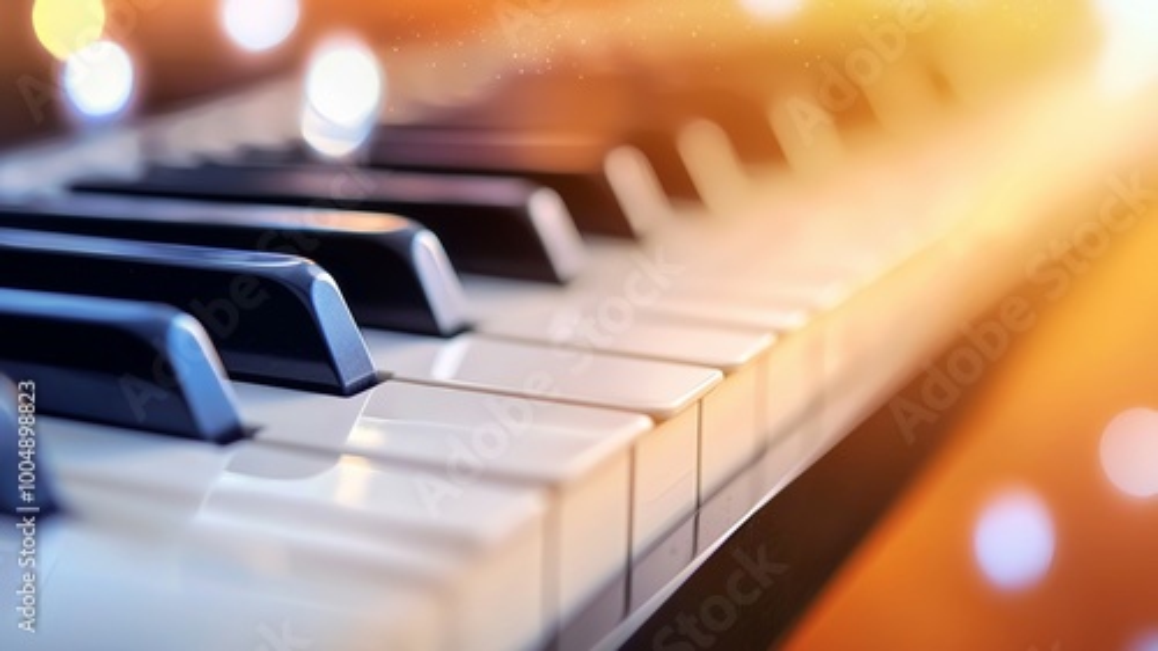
Of the black piano key seen at (422, 198) and the white piano key seen at (489, 457), the more distant from the viewpoint is the black piano key.
Of the spot at (411, 295) and the spot at (260, 476), the more distant from the viewpoint is the spot at (411, 295).
Of the spot at (582, 443) and the spot at (33, 79), the more distant from the viewpoint is the spot at (33, 79).
In the real scene, the black piano key seen at (422, 198) and the white piano key seen at (489, 457) are separated by 3.8 in, point to point.
